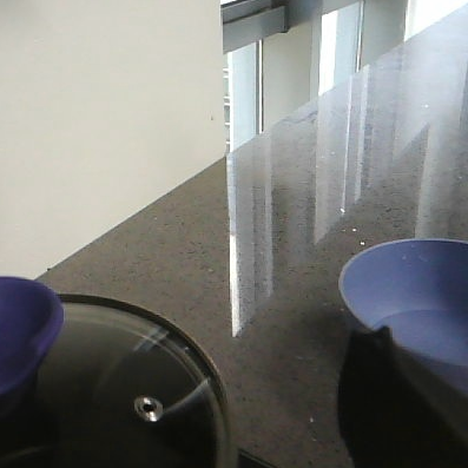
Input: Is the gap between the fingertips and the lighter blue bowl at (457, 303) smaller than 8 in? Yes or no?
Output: no
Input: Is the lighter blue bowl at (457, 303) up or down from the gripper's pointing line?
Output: down
